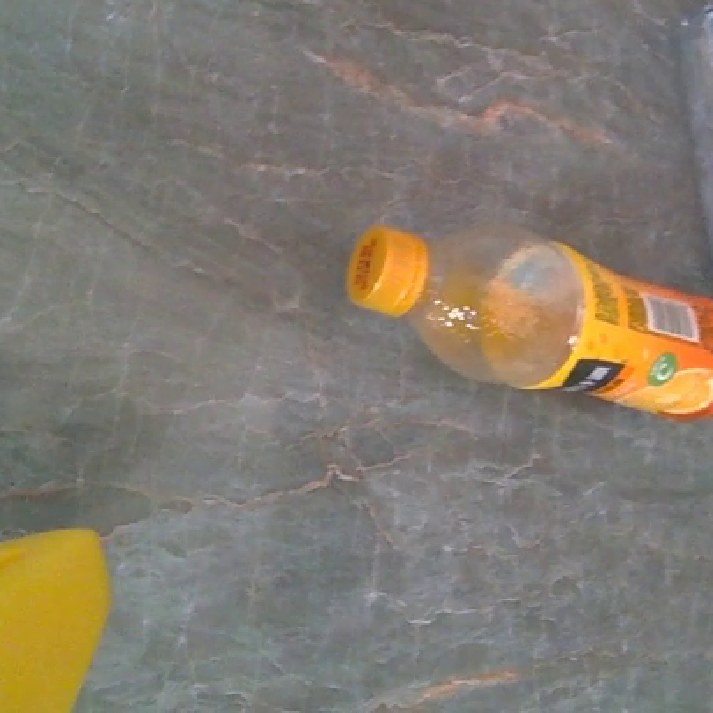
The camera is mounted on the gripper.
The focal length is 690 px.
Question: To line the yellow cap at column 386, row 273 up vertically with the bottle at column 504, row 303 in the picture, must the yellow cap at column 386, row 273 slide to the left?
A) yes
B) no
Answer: B

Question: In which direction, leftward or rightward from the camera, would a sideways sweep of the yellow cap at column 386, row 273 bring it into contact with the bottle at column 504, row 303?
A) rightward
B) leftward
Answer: A

